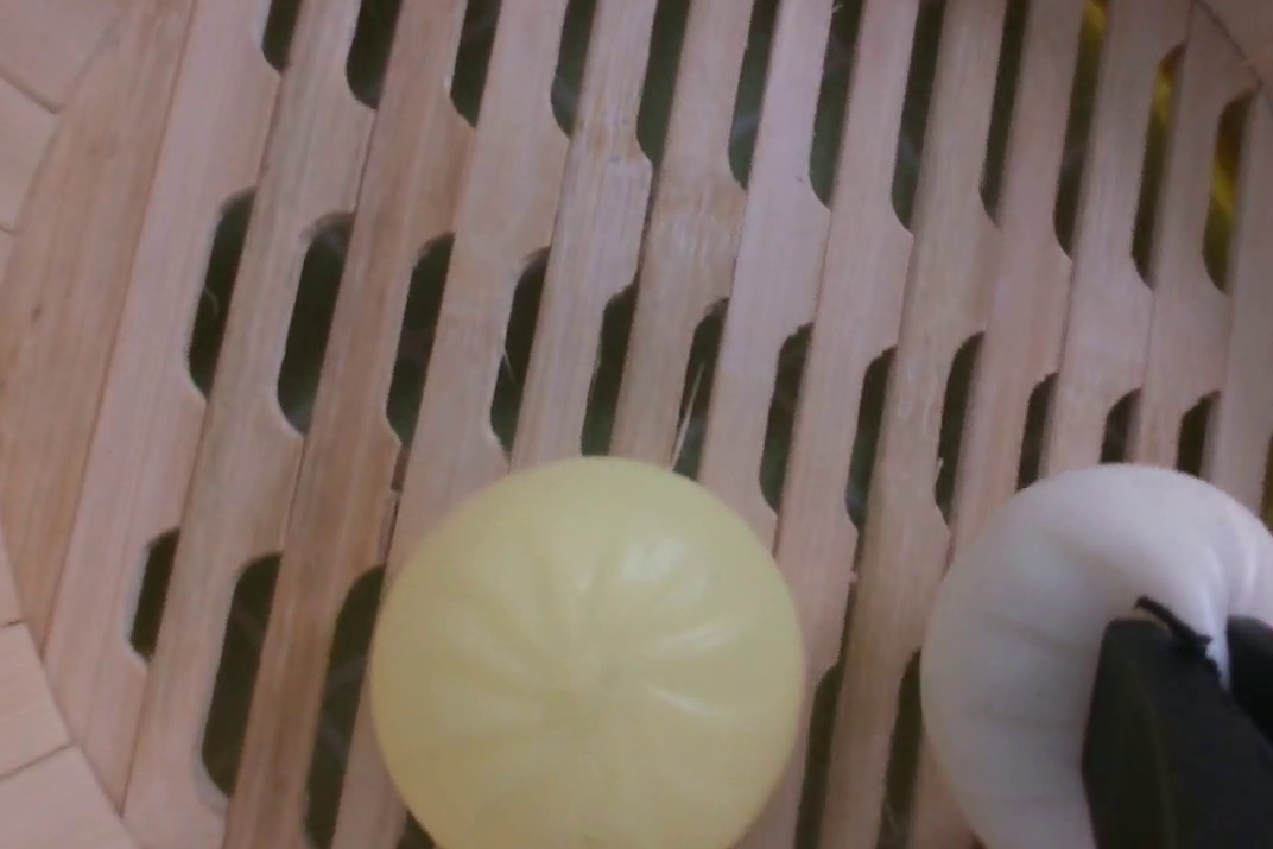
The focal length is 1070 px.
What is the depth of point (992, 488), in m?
0.17
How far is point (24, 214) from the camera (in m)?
0.14
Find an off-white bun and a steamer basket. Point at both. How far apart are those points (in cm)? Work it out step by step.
Off-white bun: pixel (1116, 536), depth: about 12.1 cm
Steamer basket: pixel (879, 253), depth: about 17.1 cm
Offset across the image: about 4.6 cm
Depth offset = 17.1 - 12.1 = 5.0 cm
Total distance = sqrt(offset across the image^2 + depth offset^2) = sqrt(4.6^2 + 5.0^2) = 6.8 cm
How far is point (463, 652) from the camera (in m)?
0.13
